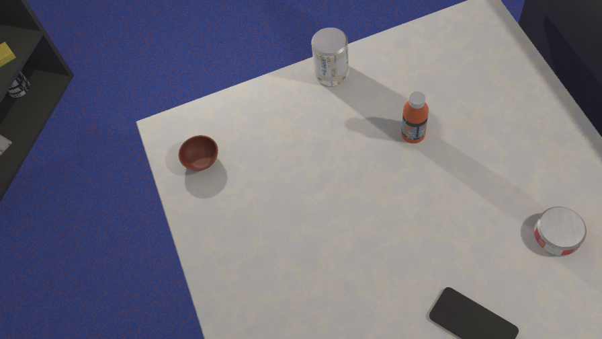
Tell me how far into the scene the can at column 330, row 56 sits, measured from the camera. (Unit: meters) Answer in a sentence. I'd say 1.33 m.
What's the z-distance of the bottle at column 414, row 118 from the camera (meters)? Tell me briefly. Estimated at 1.26 m.
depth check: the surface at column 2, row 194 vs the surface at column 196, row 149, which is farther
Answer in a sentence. The surface at column 2, row 194 is the farther one.
